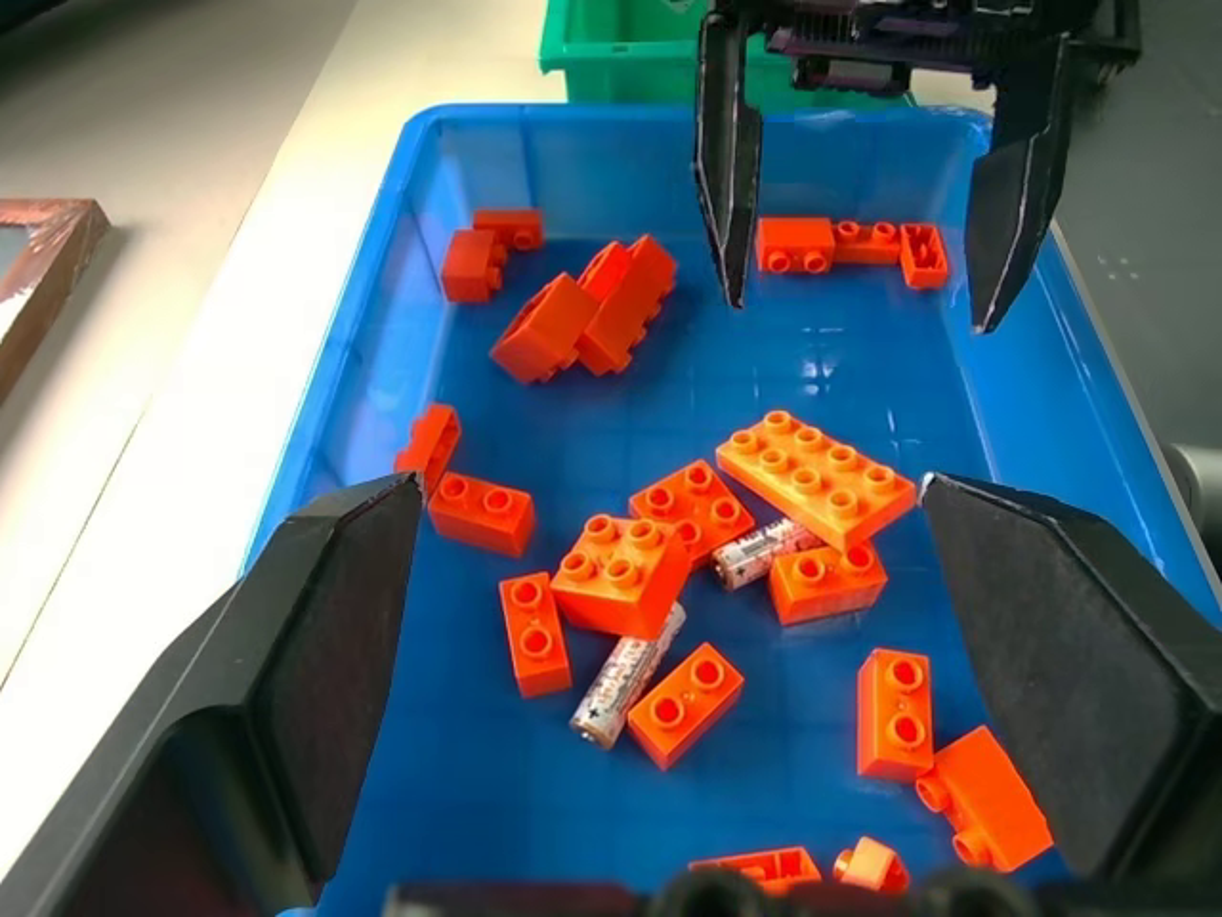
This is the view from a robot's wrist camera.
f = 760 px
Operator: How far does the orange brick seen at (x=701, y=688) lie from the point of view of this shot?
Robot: 196 millimetres
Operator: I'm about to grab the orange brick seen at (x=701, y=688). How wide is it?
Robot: 17 millimetres
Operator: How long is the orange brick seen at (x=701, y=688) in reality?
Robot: 31 millimetres
